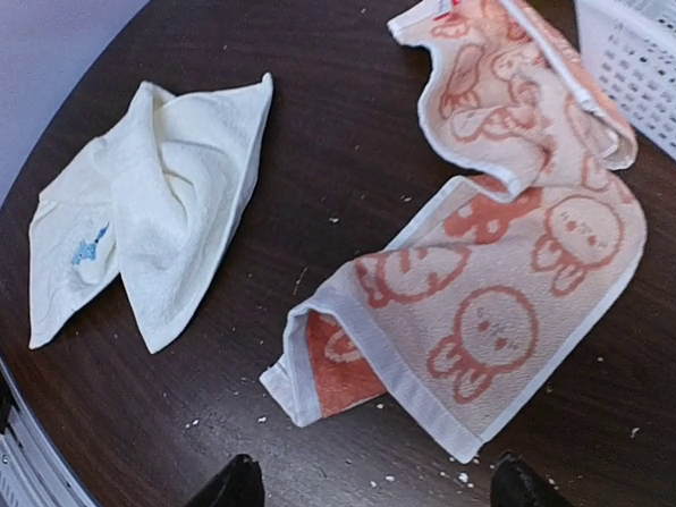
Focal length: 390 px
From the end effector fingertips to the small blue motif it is 310 mm.
